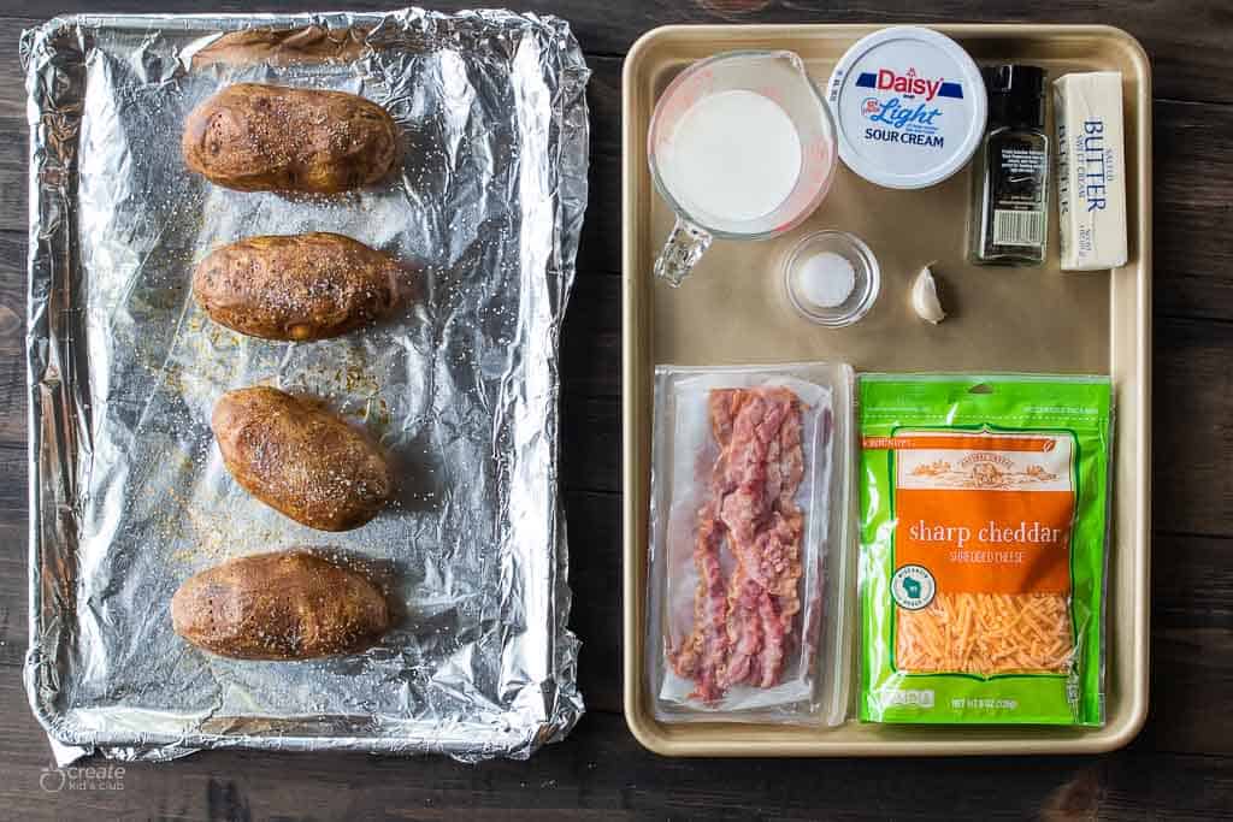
is the package of bacon thinner than 6 cm across
Return a boolean.
False
how long is the thing, the stick of butter
Answer in cm. A rough figure will do.
12
Next, the distance between the bag of shredded cheese at (984, 548) and the package of bacon at (750, 544). Answer in cm. A rough figure will do.
15
